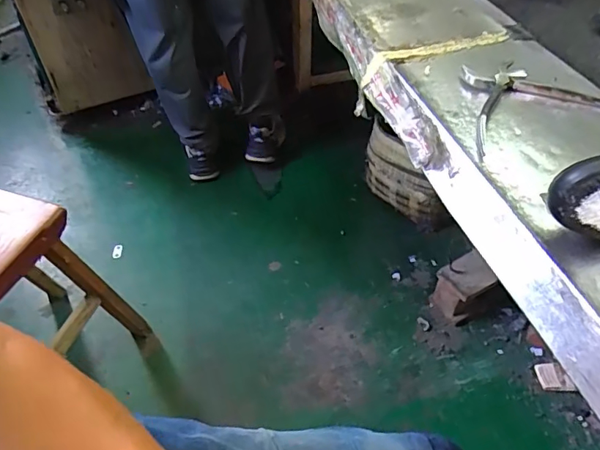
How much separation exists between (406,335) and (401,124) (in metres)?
0.679

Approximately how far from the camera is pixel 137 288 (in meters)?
1.247

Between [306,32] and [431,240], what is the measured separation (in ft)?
3.019

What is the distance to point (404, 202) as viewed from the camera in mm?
1394

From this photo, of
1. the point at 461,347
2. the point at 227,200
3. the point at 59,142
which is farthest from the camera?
the point at 59,142

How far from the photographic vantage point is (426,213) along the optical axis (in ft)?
4.515

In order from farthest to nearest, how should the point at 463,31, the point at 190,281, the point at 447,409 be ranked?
the point at 190,281
the point at 447,409
the point at 463,31

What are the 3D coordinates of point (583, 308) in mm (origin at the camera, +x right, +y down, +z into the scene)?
(224, 66, 391)

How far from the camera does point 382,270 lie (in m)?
1.272

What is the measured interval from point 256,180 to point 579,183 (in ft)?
3.944

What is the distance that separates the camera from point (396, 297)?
122.9cm

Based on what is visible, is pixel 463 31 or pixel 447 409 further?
pixel 447 409

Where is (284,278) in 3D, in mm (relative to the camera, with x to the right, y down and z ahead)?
(-41, 140, 1254)

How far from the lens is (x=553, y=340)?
1.339 ft

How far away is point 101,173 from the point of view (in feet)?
5.139

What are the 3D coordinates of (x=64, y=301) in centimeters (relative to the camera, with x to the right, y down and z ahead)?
(-62.3, 20.2, 124.5)

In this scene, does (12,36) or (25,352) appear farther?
(12,36)

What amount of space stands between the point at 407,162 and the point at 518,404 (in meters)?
0.642

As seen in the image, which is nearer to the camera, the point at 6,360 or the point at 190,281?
the point at 6,360

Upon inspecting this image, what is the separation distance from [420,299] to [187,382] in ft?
1.992

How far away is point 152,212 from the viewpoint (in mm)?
1456

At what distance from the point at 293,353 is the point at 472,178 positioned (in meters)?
0.732

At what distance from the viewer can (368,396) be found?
3.496ft
